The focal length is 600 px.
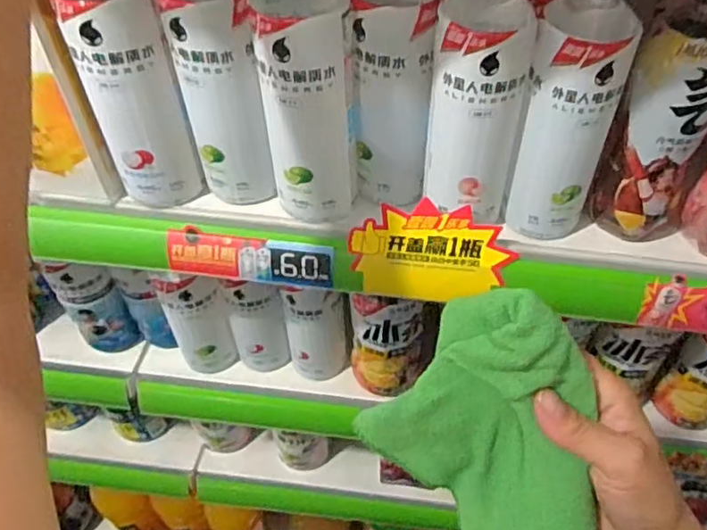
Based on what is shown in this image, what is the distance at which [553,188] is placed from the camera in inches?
17.70

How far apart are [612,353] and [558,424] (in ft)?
1.367

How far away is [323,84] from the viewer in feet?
1.359

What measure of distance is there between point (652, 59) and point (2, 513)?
1.390 ft

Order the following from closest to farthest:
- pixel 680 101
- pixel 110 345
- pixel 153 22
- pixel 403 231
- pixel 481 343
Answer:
pixel 481 343 → pixel 680 101 → pixel 153 22 → pixel 403 231 → pixel 110 345

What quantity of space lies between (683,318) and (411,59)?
301mm

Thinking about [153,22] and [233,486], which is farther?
[233,486]

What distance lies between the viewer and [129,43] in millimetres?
422

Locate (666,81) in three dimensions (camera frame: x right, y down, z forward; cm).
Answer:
(21.0, -12.3, 38.4)

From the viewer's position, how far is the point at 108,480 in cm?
101.9

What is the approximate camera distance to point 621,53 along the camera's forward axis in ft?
1.209

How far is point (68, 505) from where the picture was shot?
133.1 cm

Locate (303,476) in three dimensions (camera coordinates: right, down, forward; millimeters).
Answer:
(-81, 362, 1043)

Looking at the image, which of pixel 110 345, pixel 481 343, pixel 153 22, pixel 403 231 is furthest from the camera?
pixel 110 345

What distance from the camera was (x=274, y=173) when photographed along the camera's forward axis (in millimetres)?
497

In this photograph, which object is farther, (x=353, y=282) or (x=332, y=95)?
(x=353, y=282)

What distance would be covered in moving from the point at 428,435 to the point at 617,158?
0.276 metres

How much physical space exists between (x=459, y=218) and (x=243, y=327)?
0.346 m

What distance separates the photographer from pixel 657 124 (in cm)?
40.4

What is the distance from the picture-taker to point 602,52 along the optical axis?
0.366 m

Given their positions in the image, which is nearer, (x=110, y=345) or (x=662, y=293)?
(x=662, y=293)

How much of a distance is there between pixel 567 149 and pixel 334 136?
0.171 m

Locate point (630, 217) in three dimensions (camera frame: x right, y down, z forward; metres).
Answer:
(0.223, -0.038, 0.462)
